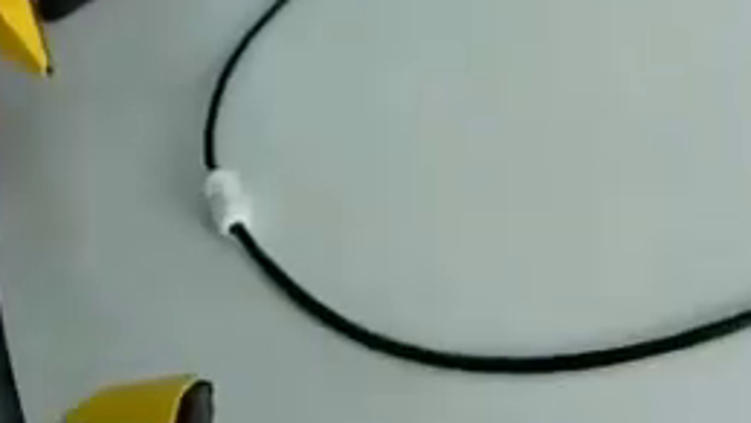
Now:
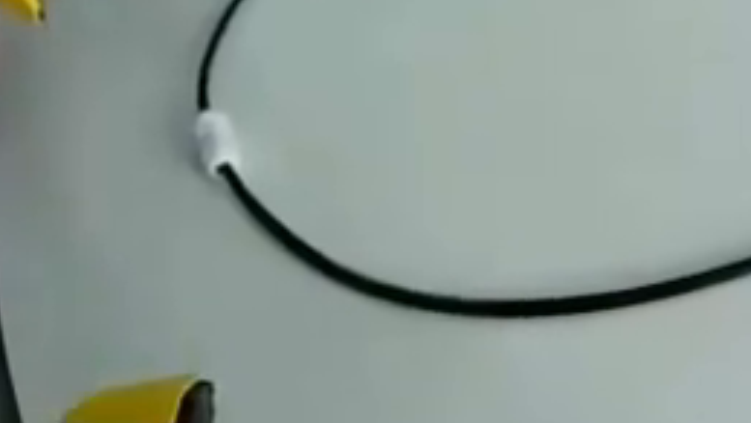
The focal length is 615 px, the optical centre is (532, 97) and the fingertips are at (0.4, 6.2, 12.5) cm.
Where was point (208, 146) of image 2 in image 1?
[218, 205]
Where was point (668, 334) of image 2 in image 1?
[669, 388]
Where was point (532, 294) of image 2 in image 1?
[536, 351]
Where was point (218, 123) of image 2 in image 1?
[228, 181]
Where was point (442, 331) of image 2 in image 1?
[448, 388]
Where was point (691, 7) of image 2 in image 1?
[684, 57]
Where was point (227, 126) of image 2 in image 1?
[236, 183]
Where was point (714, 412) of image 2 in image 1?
out of view
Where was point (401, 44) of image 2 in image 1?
[405, 95]
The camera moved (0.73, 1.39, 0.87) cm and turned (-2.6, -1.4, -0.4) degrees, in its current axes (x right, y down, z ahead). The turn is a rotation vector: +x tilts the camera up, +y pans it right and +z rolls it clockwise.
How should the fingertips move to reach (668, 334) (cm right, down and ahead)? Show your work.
Same point in image 1: (669, 388)
Lens distortion: too large to triangulate
Depth ≈ 19.3 cm
Right of the camera ≈ 4.6 cm
Down from the camera ≈ 8.0 cm
Offset = (right, down, depth) - fingertips = (4.6, 8.0, 19.3) - (0.4, 6.2, 12.5) = (4.2, 1.8, 6.8) cm
Is that point where the fingertips would close? no
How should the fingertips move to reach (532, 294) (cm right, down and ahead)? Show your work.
Same point in image 1: (536, 351)
Lens distortion: too large to triangulate
Depth ≈ 20.8 cm
Right of the camera ≈ 0.0 cm
Down from the camera ≈ 6.9 cm
Offset = (right, down, depth) - fingertips = (0.0, 6.9, 20.8) - (0.4, 6.2, 12.5) = (-0.4, 0.7, 8.3) cm
Is that point where the fingertips would close? no
